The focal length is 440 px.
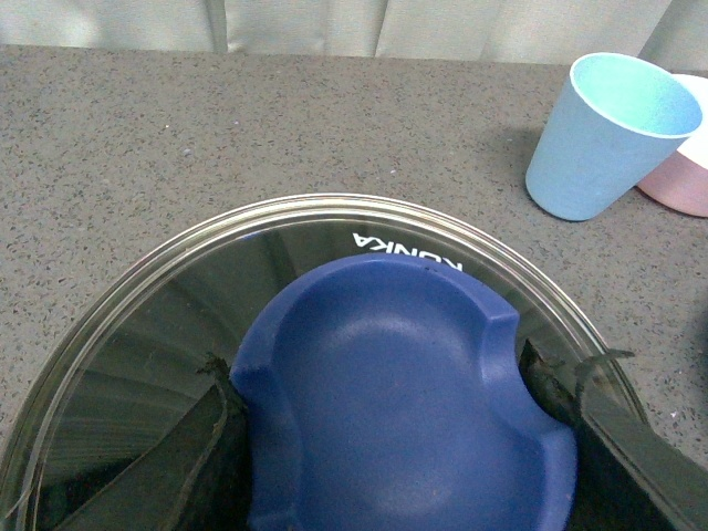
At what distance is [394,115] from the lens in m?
0.34

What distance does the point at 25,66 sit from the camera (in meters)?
0.32

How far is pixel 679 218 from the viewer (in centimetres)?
31.6

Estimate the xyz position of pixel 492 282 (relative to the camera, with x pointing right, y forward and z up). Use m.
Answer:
(0.047, 0.148, -0.003)

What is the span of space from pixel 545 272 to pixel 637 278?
0.06 meters

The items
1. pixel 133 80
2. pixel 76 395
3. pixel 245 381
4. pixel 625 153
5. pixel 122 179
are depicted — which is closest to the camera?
pixel 245 381

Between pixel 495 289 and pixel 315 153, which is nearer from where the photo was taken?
pixel 495 289

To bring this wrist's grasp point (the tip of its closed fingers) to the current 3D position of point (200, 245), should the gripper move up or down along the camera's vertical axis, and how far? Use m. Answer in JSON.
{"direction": "up", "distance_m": 0.027}

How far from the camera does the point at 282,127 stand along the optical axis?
0.31 m

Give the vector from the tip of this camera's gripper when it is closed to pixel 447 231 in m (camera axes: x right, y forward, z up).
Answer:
(0.022, 0.052, 0.033)

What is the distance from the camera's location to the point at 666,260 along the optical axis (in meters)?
0.29

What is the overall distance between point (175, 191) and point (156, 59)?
5.62 inches

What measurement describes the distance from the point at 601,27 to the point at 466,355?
0.43 metres

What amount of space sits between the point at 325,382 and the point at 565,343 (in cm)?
9.2

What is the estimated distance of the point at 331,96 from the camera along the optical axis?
0.34 m

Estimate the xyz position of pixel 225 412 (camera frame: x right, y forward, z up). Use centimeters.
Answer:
(-2.1, 7.3, -2.3)

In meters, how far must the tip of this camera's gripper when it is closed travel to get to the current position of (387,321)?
0.02

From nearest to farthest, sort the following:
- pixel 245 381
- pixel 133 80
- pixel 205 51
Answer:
pixel 245 381 → pixel 133 80 → pixel 205 51

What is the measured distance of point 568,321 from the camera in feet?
0.47

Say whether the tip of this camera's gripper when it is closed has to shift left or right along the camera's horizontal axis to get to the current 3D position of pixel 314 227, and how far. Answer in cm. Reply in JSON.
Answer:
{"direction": "left", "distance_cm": 2.4}

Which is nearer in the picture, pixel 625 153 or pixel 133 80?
pixel 625 153

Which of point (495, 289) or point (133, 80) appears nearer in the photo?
point (495, 289)

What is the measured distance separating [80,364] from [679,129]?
0.31 meters

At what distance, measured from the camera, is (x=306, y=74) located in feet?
1.16

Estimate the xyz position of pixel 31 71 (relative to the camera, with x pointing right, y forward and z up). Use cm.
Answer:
(-23.1, 31.3, 14.4)

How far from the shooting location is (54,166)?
0.879 feet

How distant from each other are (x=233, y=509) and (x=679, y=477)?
69mm
